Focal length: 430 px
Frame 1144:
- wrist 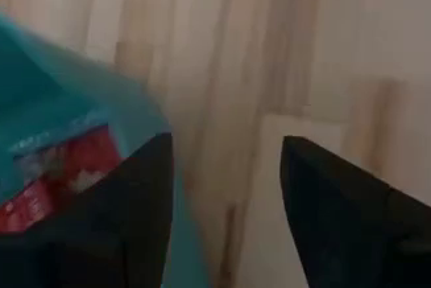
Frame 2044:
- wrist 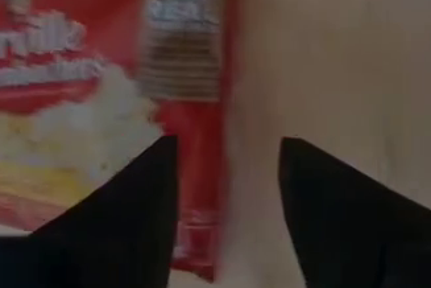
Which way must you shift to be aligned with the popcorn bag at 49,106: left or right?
left

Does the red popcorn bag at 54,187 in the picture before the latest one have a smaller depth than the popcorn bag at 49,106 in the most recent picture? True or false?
false

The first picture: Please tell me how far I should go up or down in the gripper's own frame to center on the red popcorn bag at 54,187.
3.1 inches down

